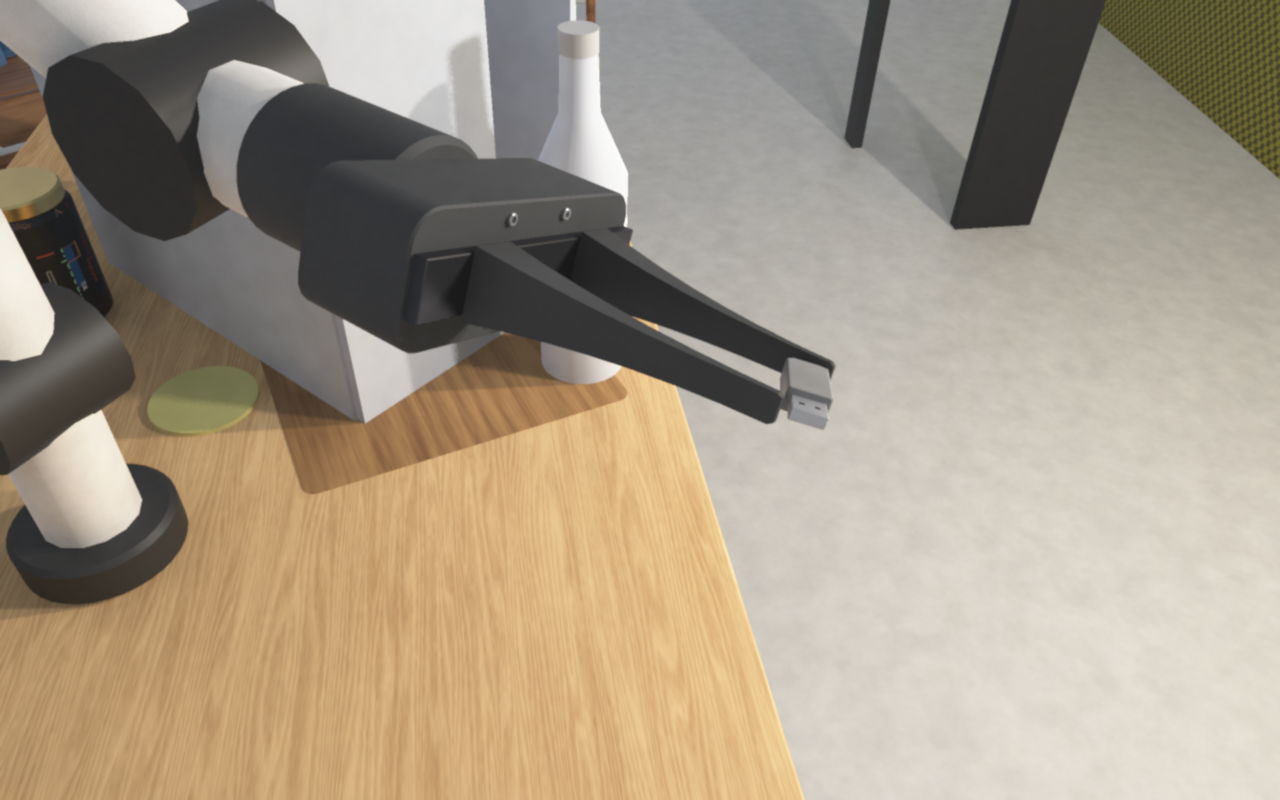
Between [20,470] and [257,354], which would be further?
[257,354]

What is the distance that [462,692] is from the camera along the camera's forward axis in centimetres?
59.7

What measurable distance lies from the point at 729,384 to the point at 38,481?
50.8cm

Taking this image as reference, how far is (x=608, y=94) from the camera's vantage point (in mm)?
3565

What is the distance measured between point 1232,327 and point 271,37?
2.71 metres

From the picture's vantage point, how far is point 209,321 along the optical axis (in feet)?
2.88

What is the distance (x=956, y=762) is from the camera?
1520 mm

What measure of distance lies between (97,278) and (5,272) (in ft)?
1.25

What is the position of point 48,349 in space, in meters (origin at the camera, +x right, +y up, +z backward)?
(-0.352, 0.030, -0.554)

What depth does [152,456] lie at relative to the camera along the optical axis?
0.75 m

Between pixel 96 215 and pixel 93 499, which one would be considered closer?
pixel 93 499

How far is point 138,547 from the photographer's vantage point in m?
0.64

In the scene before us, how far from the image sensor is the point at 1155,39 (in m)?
3.92

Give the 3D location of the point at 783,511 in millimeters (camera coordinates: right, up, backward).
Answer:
(298, -231, -1934)

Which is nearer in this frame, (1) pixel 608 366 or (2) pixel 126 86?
(2) pixel 126 86

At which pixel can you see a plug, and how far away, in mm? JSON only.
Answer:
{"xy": [806, 393], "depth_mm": 302}

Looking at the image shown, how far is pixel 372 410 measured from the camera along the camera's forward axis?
789 millimetres

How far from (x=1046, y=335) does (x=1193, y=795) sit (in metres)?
1.26
